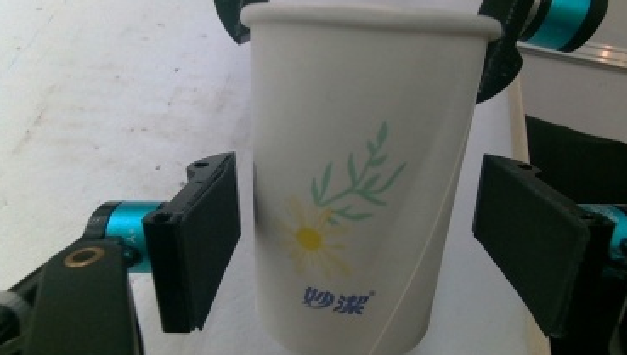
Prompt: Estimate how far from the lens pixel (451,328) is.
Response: Around 15.4cm.

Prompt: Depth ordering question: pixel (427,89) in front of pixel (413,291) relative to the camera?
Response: Yes.

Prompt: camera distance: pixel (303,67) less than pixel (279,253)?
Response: Yes.

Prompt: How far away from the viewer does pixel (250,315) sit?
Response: Around 15.8cm.

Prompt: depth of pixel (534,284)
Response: Around 7.5cm.

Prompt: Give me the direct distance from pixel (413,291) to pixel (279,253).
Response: Around 3.5cm.

